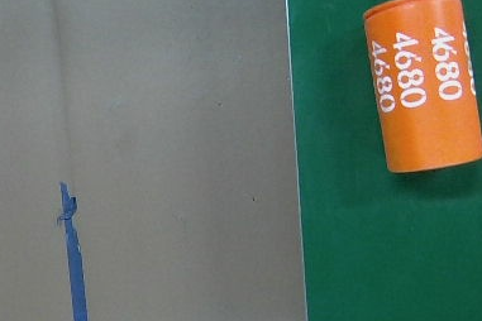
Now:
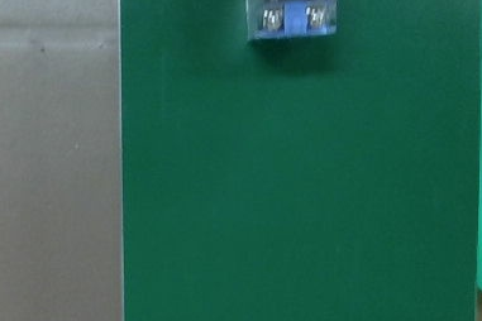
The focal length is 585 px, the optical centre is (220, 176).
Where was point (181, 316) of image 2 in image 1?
[342, 161]
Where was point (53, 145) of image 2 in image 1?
[221, 57]
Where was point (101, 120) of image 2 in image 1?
[257, 33]
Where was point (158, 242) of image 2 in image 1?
[322, 105]
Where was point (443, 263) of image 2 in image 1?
out of view
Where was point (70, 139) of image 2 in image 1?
[233, 51]
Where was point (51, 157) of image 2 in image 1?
[219, 66]
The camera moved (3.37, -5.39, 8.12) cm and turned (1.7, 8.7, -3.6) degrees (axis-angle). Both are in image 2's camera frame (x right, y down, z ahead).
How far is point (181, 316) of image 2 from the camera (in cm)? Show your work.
Match in image 1: (342, 161)
Lens distortion: small
With the camera's turn undone = (342, 161) rotated by (-1.7, -8.7, 3.6) degrees = (252, 183)
Disparity in y = 183 - 316 = -133 px
Pixels from centre = 183 - 176 = 7 px
Depth = (focal length * move down - pixels from centre * move ahead) / disparity = (585 * (-5.39) - 7 * 8.12) / (-133) = (-3153.15 - 56.84) / (-133) = -3209.99 / (-133) = 24.1 cm
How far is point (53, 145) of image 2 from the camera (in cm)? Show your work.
Match in image 1: (221, 57)
Lens distortion: small
With the camera's turn undone = (221, 57) rotated by (-1.7, -8.7, 3.6) degrees = (139, 71)
Disparity in x = 139 - 53 = 86 px
Pixels from centre = 139 - 220 = -81 px
Depth = (focal length * move right - pixels from centre * move ahead) / disparity = (585 * 3.37 - (-81) * 8.12) / 86 = (1971.45 - (-657.72)) / 86 = 2629.17 / 86 = 30.6 cm
